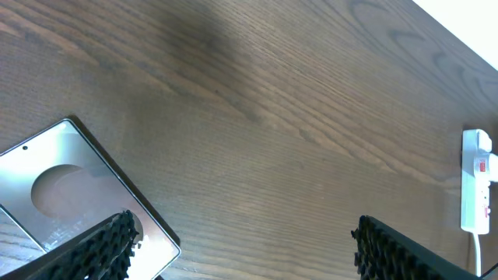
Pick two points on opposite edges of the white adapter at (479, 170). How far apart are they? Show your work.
Actual size ~ 20.9 cm
Opposite edges: (478, 234), (480, 130)
Apparent size = sqrt((480 - 478)**2 + (234 - 130)**2) = 104 px
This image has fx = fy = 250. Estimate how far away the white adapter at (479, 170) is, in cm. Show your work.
Depth = focal length * actual size / apparent size = 250 * 20.9 / 104 = 50.2 cm
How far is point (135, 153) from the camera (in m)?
0.246
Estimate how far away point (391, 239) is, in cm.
7.4
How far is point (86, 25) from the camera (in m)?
0.237
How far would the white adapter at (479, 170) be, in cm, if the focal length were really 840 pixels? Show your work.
Depth = focal length * actual size / apparent size = 840 * 20.9 / 104 = 168.8 cm
